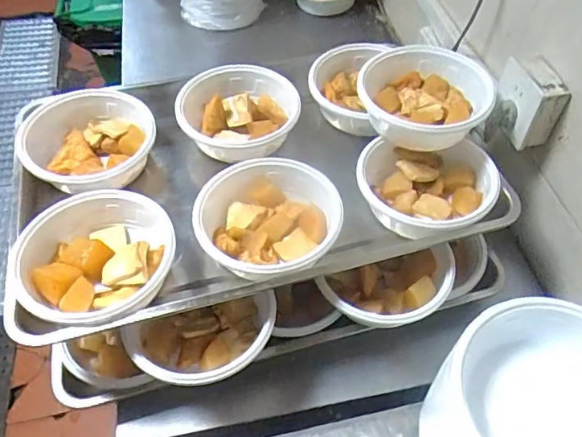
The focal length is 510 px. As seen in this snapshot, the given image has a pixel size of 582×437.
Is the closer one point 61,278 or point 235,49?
point 61,278

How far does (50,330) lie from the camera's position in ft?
1.683

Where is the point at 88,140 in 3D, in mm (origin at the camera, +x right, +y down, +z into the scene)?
(-296, -114, 752)

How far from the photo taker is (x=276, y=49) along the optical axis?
1281mm

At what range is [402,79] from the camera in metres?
0.693

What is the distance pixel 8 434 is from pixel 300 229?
1.309m

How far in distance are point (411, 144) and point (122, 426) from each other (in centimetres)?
49.7

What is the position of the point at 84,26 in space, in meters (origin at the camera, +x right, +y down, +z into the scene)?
(-0.844, -0.780, 2.107)

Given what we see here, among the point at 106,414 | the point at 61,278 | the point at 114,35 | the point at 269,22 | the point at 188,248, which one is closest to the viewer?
the point at 61,278

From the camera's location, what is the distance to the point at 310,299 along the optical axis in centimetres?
72.5

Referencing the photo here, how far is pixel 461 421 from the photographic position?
0.447 m

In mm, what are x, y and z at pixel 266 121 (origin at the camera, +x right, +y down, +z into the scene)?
(-36, -145, 761)

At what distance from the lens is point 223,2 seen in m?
1.156

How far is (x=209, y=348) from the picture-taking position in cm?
59.8

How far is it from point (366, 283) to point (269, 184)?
6.97 inches

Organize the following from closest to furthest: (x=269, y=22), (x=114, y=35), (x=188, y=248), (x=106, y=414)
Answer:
1. (x=188, y=248)
2. (x=269, y=22)
3. (x=106, y=414)
4. (x=114, y=35)

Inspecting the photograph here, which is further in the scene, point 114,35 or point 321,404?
point 114,35

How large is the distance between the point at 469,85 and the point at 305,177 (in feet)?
0.868

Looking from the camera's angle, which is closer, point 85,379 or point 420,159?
point 85,379

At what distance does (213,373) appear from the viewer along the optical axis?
54.4 centimetres

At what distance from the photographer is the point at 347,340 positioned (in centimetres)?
64.0

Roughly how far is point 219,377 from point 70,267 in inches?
8.27

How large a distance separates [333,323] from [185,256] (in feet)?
0.665
